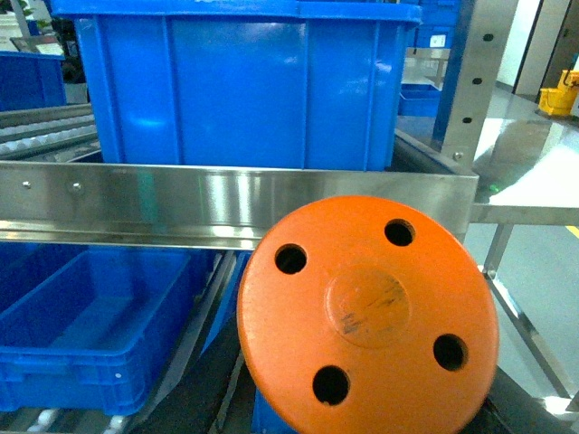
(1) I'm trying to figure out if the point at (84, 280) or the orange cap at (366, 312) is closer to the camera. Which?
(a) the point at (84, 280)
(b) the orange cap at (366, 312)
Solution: (b)
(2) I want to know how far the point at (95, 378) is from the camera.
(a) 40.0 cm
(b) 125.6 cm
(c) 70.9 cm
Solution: (c)
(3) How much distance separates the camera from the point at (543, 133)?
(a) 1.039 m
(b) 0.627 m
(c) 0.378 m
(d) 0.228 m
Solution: (a)
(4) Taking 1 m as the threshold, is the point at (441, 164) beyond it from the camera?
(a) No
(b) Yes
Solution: (a)
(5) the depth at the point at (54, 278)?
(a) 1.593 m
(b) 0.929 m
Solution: (b)
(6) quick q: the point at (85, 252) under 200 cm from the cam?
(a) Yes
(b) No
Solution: (a)
